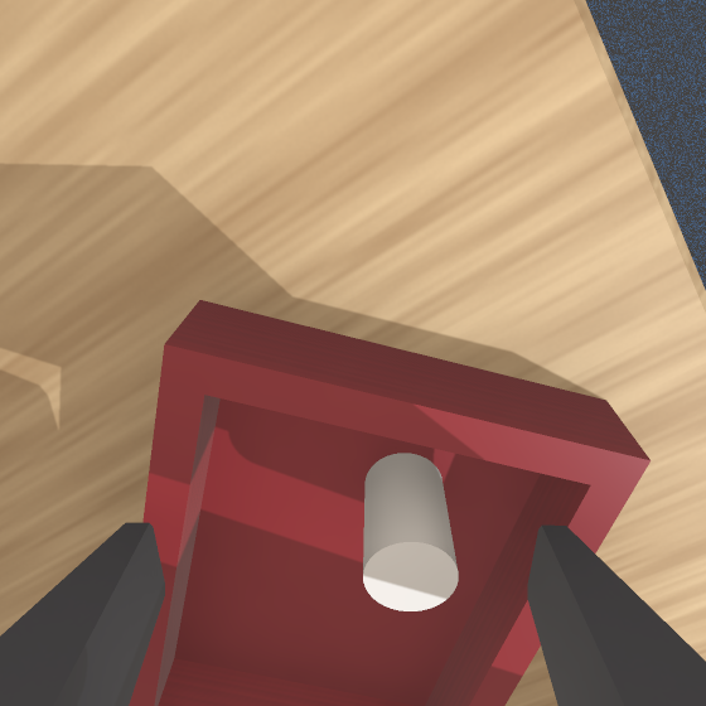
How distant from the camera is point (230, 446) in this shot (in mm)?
109

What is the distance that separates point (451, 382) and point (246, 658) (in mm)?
89

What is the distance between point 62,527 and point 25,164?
7.6 cm

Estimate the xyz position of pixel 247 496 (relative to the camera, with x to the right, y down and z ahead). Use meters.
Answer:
(-0.021, 0.029, 0.114)

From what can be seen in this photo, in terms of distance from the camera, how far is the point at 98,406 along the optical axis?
0.359 ft

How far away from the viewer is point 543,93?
0.274 feet

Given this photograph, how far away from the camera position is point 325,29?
0.08 metres

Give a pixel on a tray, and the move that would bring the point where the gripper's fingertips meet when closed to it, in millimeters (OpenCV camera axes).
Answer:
[299,515], offset (-10, -1, 21)

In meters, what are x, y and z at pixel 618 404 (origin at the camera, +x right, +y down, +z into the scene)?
(0.049, 0.010, 0.105)

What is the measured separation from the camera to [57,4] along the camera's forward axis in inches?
3.17

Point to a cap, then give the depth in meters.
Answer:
(407,535), 0.088 meters

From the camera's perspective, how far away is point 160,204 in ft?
0.30

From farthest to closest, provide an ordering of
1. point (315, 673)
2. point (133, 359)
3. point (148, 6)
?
point (315, 673) → point (133, 359) → point (148, 6)

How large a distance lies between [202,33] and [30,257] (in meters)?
0.05

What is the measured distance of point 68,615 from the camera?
7.3 cm

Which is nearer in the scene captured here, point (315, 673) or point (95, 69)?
point (95, 69)

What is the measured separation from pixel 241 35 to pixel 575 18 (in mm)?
47

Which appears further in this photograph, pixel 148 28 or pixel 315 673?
pixel 315 673

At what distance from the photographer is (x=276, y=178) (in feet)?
0.29
